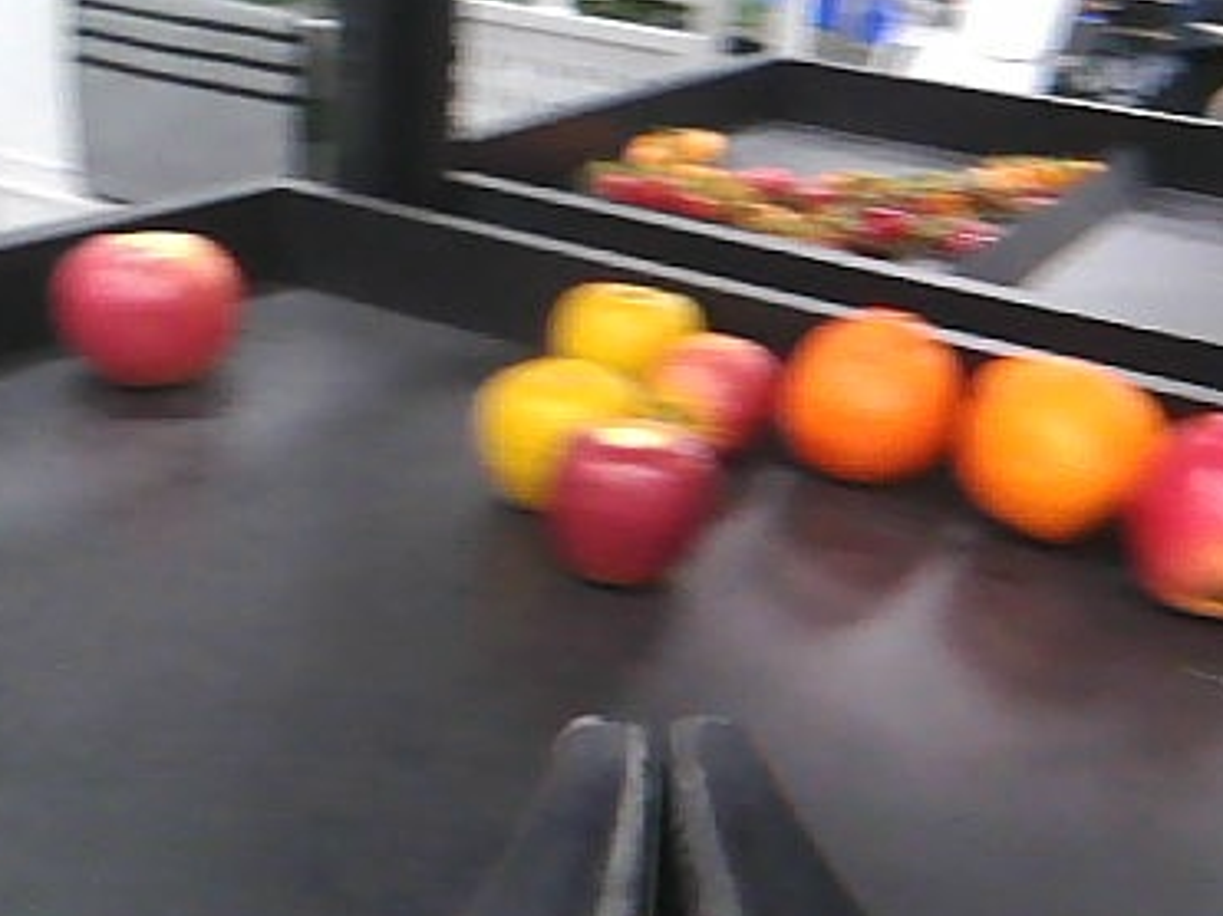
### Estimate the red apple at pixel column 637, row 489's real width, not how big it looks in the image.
7.0 cm

